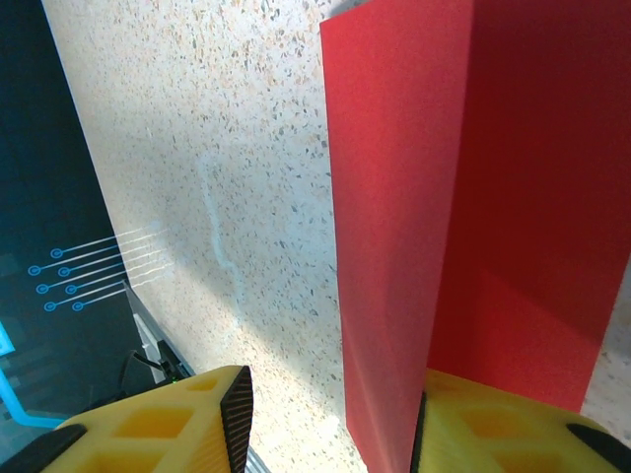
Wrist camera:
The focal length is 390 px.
Point [462, 155] and point [86, 18]: which is further from the camera?
Point [86, 18].

Estimate depth: point [234, 403]. Roughly is fine.
3 in.

Where along the depth axis is point [303, 321], counting from the camera? Roughly is fine.
8 in.

Which has the larger depth value, point [107, 329] or point [600, 378]?
Point [107, 329].

How much distance separates the camera from point [105, 211]? Roughly is fine.
27 in.

